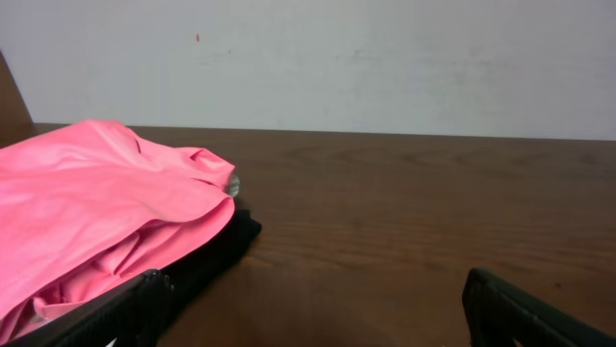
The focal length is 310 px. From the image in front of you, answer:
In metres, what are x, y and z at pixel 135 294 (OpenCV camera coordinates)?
(-0.045, 0.030, 0.079)

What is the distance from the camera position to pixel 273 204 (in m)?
0.407

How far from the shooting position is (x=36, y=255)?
0.187 m

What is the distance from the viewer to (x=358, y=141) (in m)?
0.585

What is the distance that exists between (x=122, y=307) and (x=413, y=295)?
27.4 centimetres

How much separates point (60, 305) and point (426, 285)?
0.949ft

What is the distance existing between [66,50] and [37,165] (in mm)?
406

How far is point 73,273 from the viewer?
187 mm

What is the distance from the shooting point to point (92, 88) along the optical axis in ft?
1.904

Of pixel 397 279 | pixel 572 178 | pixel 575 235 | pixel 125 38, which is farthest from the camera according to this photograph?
pixel 125 38

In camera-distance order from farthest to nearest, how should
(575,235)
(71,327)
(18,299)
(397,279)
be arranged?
(575,235), (397,279), (18,299), (71,327)

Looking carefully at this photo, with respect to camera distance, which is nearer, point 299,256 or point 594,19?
point 299,256

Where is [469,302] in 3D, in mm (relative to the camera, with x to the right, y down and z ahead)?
(47, 38, 92)

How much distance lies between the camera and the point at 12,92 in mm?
576

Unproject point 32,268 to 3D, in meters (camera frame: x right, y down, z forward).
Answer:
(-0.164, 0.055, 0.182)

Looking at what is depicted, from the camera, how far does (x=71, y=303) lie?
0.189 metres

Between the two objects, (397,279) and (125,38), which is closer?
(397,279)

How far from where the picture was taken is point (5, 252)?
0.188m

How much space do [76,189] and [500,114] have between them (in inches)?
26.46

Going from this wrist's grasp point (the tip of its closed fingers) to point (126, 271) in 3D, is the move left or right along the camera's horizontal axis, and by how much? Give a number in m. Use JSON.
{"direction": "left", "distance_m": 0.123}

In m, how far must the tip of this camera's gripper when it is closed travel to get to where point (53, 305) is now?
0.175

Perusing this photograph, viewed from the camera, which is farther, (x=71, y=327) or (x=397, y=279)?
(x=397, y=279)

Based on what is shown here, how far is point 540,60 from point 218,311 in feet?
2.134

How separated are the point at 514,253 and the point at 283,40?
0.462 m

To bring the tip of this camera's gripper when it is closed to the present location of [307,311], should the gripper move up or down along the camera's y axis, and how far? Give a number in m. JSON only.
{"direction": "down", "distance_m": 0.088}

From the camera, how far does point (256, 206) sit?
402 mm

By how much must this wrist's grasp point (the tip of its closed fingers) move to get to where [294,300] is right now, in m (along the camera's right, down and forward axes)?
(-0.014, 0.081, 0.189)
